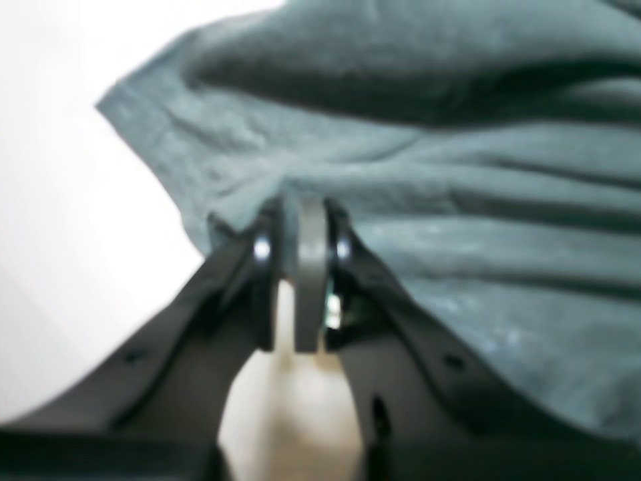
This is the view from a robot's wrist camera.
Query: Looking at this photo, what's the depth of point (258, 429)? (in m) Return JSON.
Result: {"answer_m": 0.166}
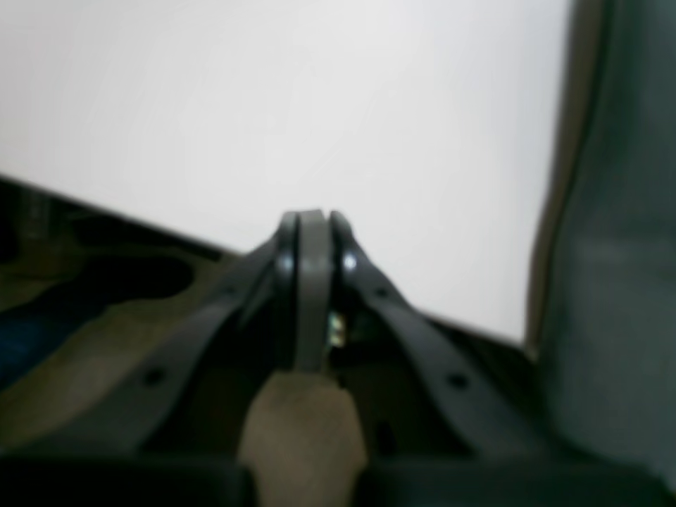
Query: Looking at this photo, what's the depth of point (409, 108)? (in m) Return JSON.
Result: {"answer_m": 0.120}
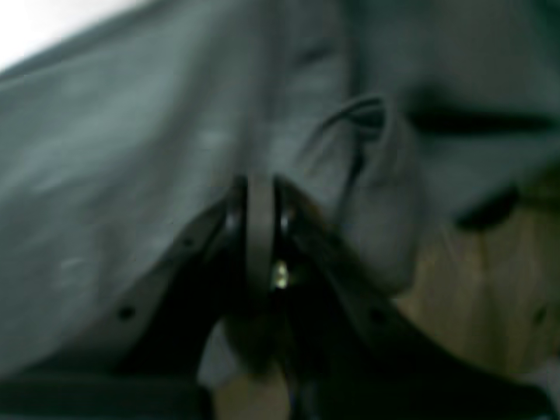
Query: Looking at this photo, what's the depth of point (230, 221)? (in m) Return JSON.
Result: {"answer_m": 0.093}
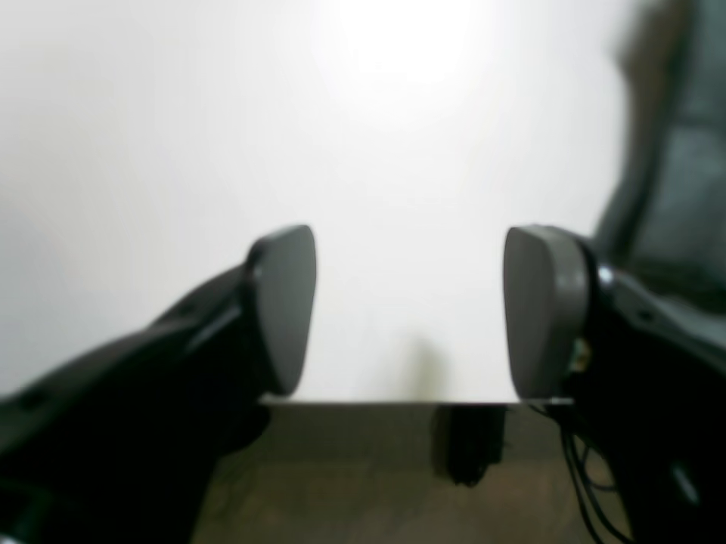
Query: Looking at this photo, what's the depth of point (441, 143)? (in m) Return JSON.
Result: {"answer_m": 0.157}
